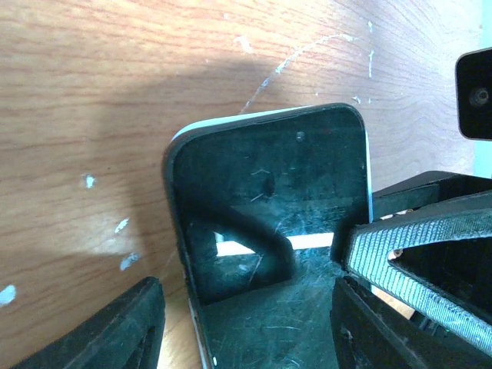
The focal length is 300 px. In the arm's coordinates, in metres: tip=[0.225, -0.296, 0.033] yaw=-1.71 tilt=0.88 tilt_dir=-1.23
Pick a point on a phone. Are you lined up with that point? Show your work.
Phone: pixel (269, 177)
Where the gripper would land if lowered straight down: (247, 295)
Error right in the image ≈ 0.003 m
Error up in the image ≈ 0.038 m
Image right, in the arm's axes = (cos(yaw), sin(yaw)) = (cos(-1.71), sin(-1.71)) = (-0.139, -0.990)
Image up, in the arm's axes = (-sin(yaw), cos(yaw)) = (0.990, -0.139)
Move = error right × image right + error up × image up = 0.003 × (-0.139, -0.990) + 0.038 × (0.990, -0.139) = (0.037, -0.008) m
Goal = tip + move = (0.225, -0.296) + (0.037, -0.008) = (0.262, -0.304) m
Length of the move = √(0.037² + (-0.008)²) = 0.038 m
Lined up (within 0.02 m)? 0.038 ≥ 0.02, so no
